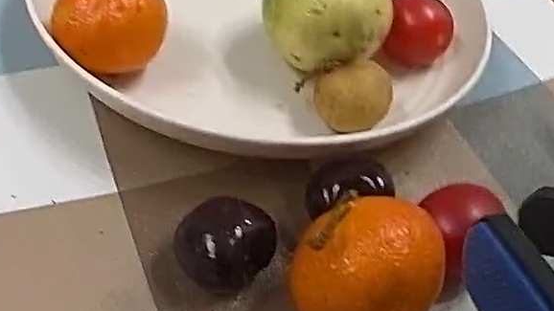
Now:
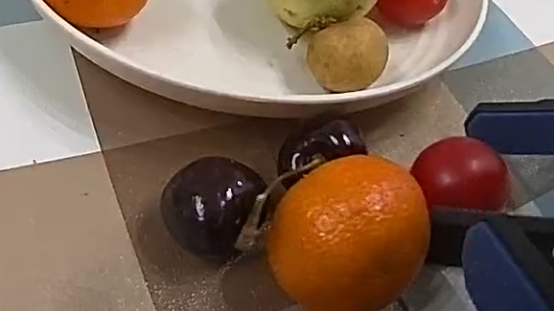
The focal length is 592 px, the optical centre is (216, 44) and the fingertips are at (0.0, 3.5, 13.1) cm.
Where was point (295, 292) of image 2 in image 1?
out of view
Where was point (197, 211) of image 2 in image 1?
[208, 248]
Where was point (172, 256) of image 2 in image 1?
[184, 291]
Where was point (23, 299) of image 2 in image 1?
out of view
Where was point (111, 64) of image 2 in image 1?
[126, 109]
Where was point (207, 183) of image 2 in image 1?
[217, 221]
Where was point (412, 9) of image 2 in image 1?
[417, 49]
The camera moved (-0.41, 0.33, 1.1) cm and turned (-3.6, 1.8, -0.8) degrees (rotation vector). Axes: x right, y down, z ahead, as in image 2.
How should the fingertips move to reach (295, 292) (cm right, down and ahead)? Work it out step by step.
In image 1: out of view, so can't triangulate
Depth ~ 17.5 cm
Right of the camera ~ 2.5 cm
Down from the camera ~ 7.9 cm
Offset = (right, down, depth) - fingertips = (2.5, 7.9, 17.5) - (0.0, 3.5, 13.1) = (2.5, 4.4, 4.4) cm
Between the fingers? no
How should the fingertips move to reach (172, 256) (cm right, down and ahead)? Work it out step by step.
In image 1: (184, 291)
Lens distortion: too large to triangulate
Depth ~ 19.9 cm
Right of the camera ~ -1.6 cm
Down from the camera ~ 7.5 cm
Offset = (right, down, depth) - fingertips = (-1.6, 7.5, 19.9) - (0.0, 3.5, 13.1) = (-1.6, 4.0, 6.8) cm
Between the fingers? no
